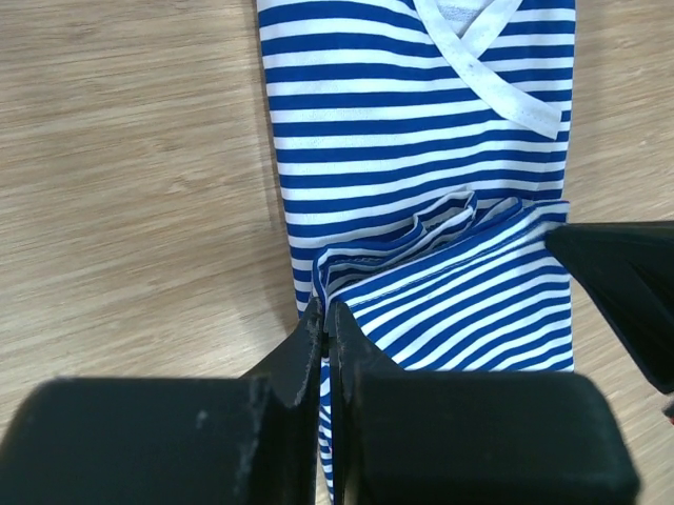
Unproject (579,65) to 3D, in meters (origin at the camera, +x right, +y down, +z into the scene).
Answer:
(0.126, -0.099, 0.214)

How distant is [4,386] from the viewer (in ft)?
0.496

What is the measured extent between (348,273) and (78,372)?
0.112 metres

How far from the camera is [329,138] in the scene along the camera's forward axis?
0.497 feet

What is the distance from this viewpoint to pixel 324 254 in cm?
16.1

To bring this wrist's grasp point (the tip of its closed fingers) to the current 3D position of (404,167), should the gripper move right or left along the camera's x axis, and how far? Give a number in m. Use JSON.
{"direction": "right", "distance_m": 0.030}

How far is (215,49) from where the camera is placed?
5.90 inches

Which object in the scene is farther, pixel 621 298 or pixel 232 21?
pixel 621 298

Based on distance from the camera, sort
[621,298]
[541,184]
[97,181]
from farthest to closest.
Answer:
[541,184] → [621,298] → [97,181]

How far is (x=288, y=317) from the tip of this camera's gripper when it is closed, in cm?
4.4

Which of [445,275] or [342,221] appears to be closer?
[342,221]

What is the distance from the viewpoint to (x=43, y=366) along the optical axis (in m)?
0.154

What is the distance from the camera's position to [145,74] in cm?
14.4

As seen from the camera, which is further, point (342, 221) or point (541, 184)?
point (541, 184)

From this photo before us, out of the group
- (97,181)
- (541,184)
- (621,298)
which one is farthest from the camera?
(541,184)

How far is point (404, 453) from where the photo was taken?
0.030 meters

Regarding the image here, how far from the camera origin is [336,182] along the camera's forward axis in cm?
15.7

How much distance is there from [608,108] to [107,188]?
0.254 metres

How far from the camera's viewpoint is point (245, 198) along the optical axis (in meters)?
0.167

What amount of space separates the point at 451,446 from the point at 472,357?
186 millimetres

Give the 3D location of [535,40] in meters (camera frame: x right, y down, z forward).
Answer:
(0.086, -0.094, 0.178)

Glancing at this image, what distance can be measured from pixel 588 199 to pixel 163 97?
230mm

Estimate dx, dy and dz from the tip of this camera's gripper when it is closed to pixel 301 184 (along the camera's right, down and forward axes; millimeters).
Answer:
(-10, -45, 6)

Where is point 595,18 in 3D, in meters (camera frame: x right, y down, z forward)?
(0.132, -0.122, 0.210)

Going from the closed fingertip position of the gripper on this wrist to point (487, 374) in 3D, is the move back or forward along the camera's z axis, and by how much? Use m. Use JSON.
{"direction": "back", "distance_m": 0.115}

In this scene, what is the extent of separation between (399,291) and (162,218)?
9.9 centimetres

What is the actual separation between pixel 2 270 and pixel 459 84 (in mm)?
184
